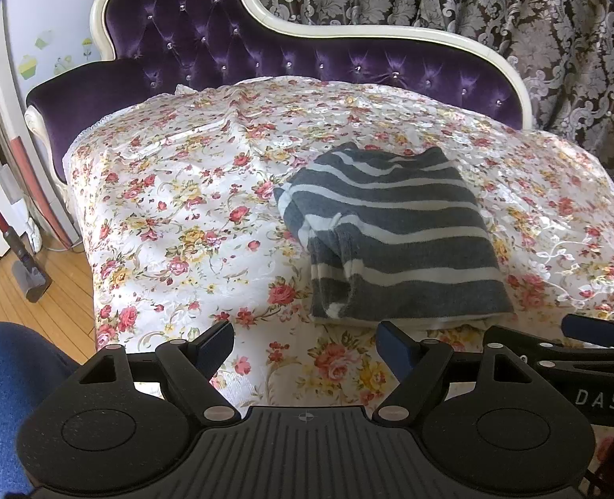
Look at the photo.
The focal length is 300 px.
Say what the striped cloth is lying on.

The striped cloth is lying on the floral bed cover.

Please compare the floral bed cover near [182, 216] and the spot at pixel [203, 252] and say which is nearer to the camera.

the spot at pixel [203, 252]

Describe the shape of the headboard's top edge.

The top edge of the headboard is curved, with a cream trim along it.

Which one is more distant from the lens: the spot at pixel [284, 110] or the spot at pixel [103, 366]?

the spot at pixel [284, 110]

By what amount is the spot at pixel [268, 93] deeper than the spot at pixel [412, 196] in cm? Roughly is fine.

33 cm

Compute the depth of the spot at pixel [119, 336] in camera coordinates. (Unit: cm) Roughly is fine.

21 cm

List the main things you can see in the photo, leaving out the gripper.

There is a bed with a floral cover, a striped cloth, a purple tufted headboard, a patterned curtain and a wooden floor.

